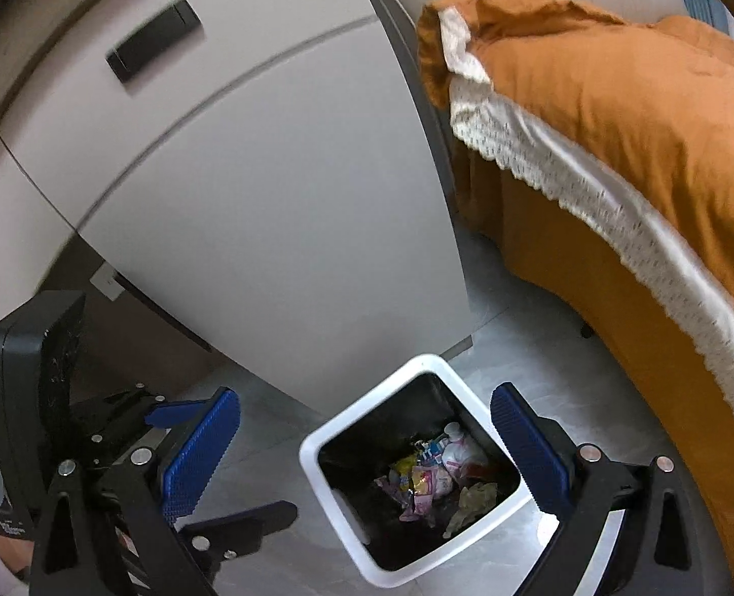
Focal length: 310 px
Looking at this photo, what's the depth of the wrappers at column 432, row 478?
460mm
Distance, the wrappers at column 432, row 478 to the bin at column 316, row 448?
255mm
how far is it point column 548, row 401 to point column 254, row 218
586mm
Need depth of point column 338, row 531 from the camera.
258mm
